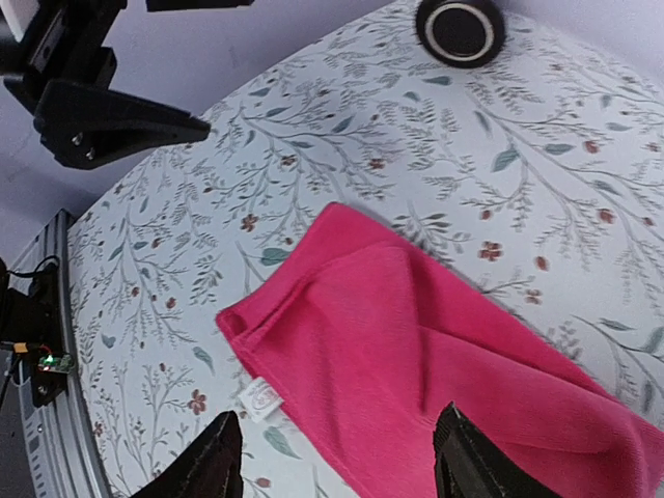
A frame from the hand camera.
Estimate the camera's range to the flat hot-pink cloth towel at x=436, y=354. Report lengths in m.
0.193

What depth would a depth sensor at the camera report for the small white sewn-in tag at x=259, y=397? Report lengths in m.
0.223

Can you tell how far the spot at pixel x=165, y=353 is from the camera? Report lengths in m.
0.274

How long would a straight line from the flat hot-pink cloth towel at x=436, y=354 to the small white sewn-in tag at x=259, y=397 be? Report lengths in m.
0.121

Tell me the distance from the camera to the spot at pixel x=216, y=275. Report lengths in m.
0.299

